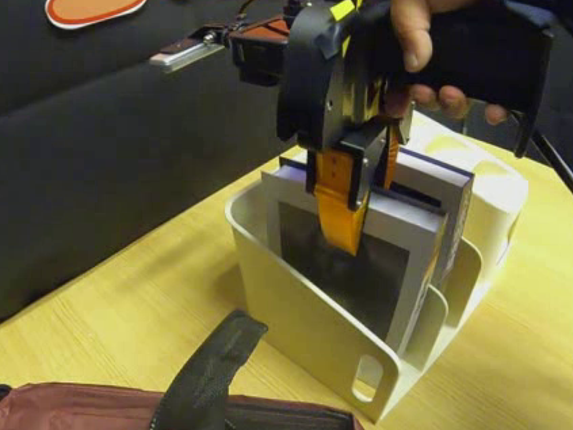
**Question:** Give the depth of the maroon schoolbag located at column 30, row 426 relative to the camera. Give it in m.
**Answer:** Depth: 0.275 metres.

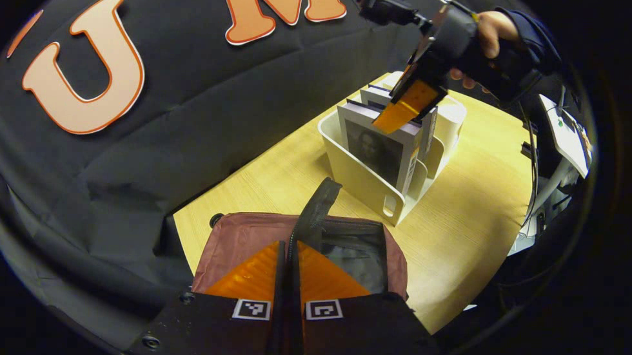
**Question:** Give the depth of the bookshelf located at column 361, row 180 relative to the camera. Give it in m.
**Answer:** Depth: 0.399 metres.

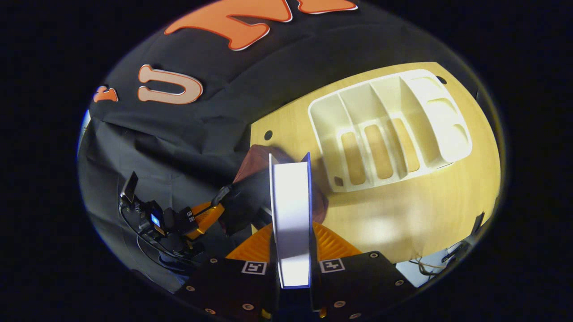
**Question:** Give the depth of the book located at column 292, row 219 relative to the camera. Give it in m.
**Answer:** Depth: 0.118 metres.

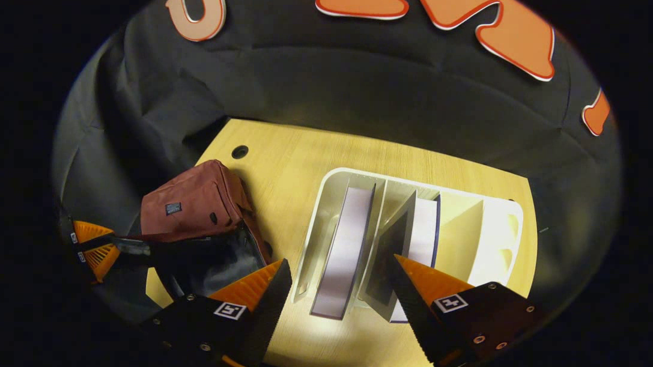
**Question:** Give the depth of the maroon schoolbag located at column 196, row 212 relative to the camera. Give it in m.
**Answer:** Depth: 0.275 metres.

